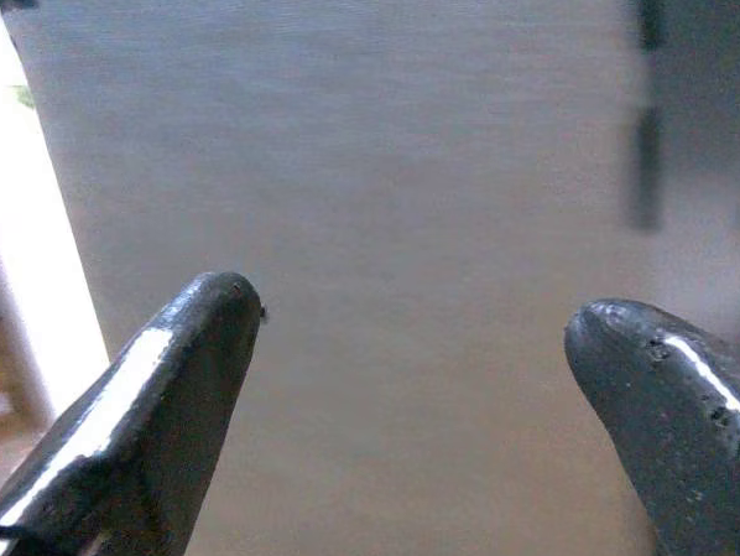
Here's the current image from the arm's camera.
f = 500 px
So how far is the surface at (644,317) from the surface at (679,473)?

Close to 2.4 cm.

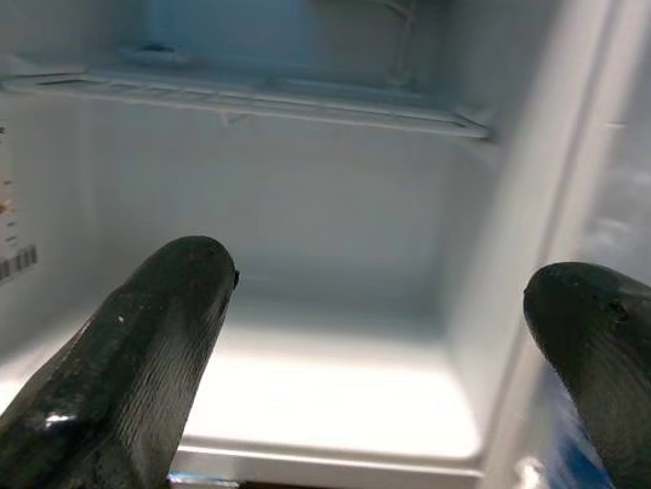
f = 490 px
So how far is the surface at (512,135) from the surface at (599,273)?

Close to 23.6 cm.

